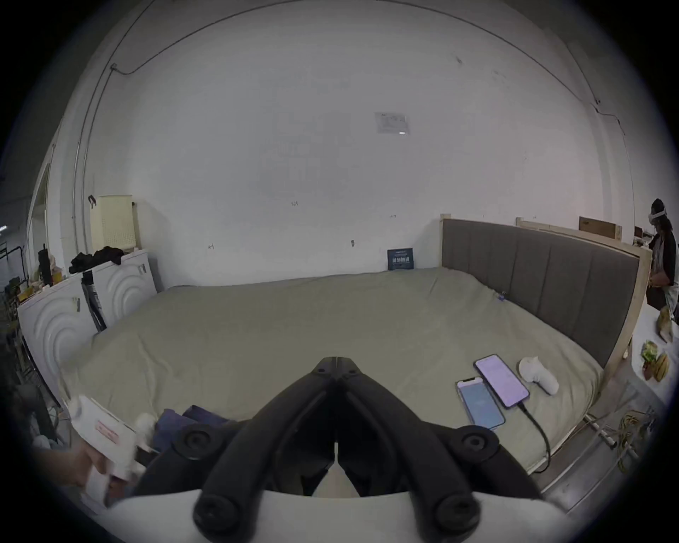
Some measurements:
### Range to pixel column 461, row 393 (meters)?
0.332 m

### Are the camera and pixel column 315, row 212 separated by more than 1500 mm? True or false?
False

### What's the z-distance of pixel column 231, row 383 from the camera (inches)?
16.0 in

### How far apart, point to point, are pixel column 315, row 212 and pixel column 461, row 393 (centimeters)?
114.5 cm

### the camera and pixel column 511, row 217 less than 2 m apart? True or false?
True

